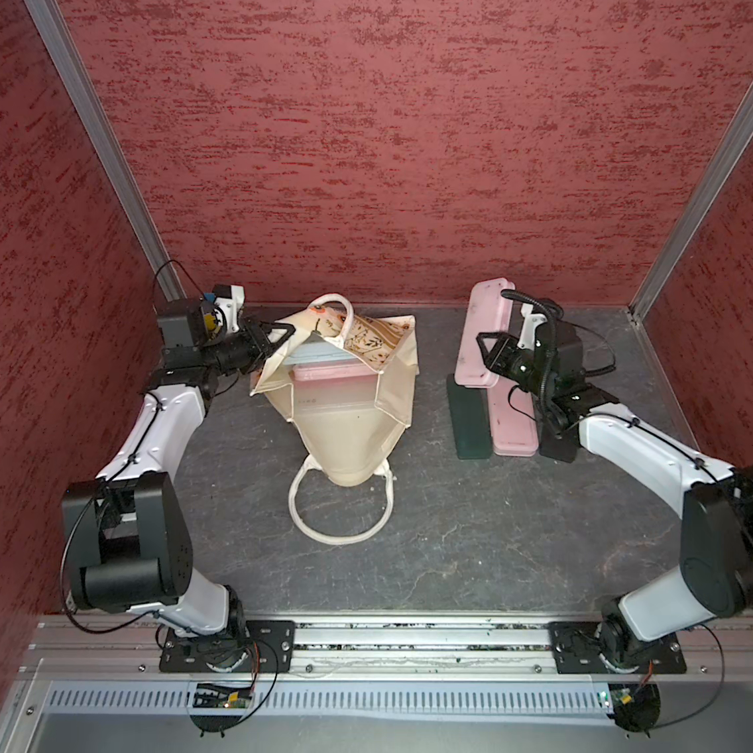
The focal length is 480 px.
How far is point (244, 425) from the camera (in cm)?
101.6
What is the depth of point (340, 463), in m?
0.903
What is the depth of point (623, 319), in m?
1.215
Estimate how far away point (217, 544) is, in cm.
86.1
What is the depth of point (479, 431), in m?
0.993
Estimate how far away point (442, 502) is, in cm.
91.1
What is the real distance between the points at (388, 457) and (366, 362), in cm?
17.6
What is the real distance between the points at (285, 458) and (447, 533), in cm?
34.8
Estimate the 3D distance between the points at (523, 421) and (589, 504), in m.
0.195
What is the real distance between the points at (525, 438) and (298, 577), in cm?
50.1
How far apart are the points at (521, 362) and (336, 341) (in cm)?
30.2
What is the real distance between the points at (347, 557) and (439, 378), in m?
0.429
